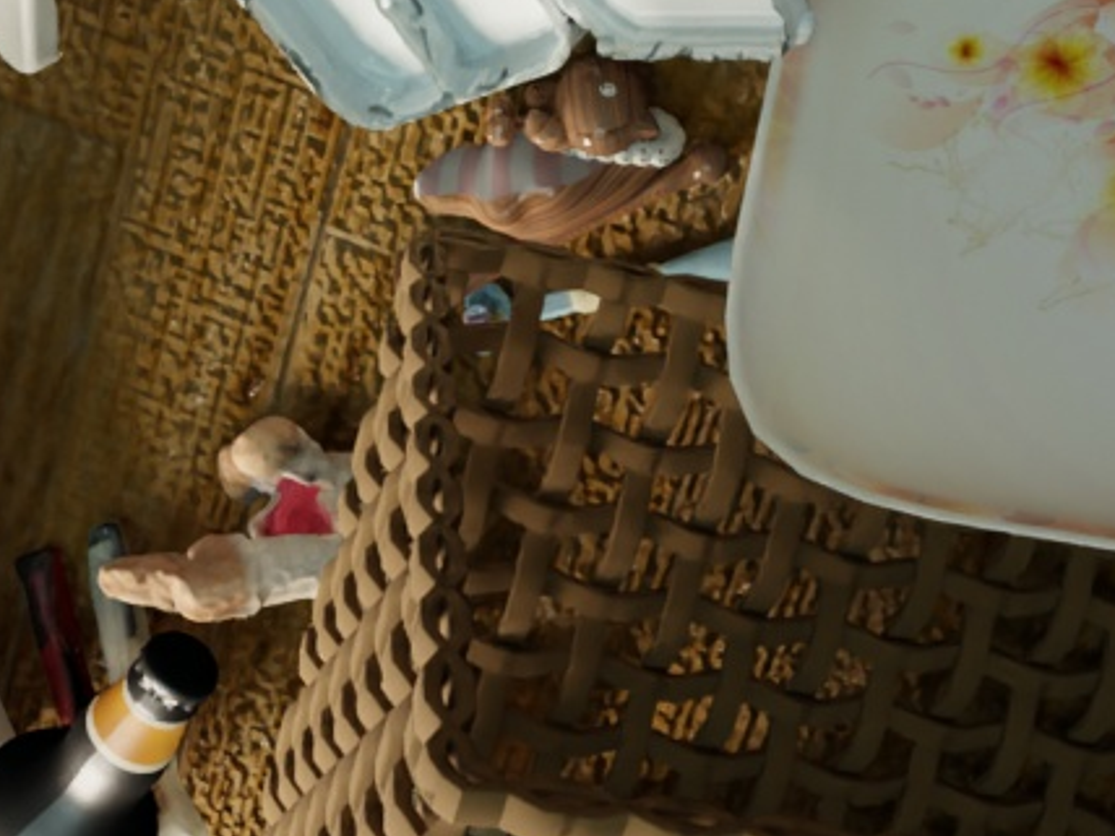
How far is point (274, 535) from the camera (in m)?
0.67
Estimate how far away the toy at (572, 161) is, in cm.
65.5
